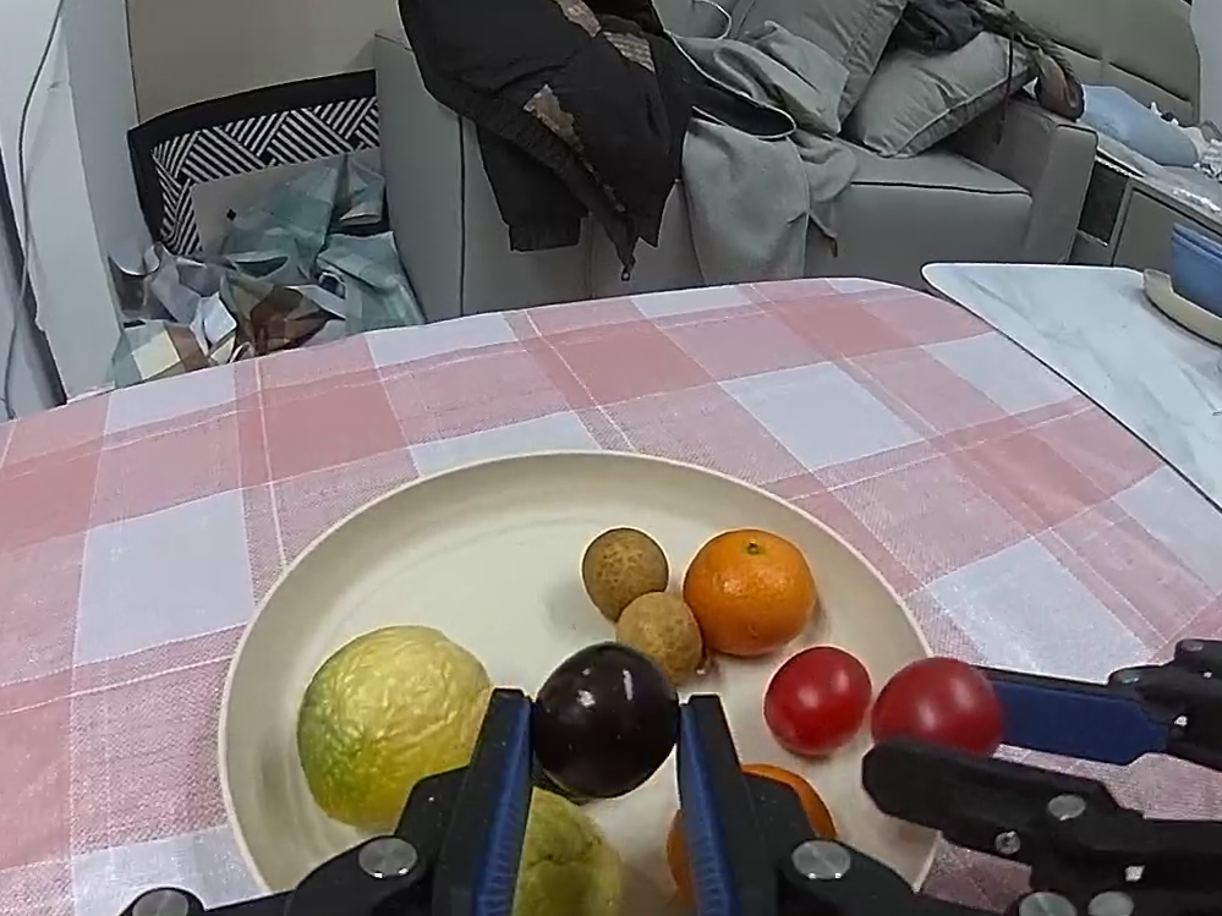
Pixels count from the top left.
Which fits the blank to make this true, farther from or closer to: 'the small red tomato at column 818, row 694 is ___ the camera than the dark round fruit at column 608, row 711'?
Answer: farther from
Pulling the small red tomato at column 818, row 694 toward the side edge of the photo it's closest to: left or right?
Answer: right
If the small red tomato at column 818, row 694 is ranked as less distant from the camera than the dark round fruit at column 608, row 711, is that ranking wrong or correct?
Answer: wrong
